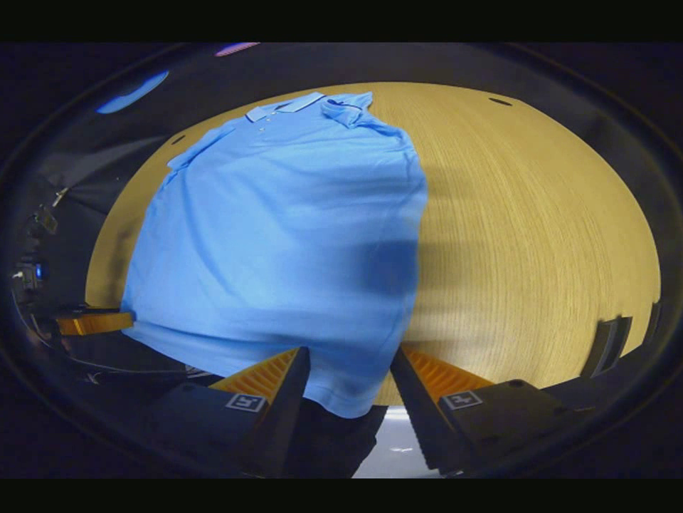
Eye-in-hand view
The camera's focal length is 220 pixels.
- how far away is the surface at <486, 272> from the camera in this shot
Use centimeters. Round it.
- 16 cm
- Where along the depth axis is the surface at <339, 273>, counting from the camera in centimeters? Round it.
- 18 cm
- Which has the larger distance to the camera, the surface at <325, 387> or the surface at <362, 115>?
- the surface at <362, 115>
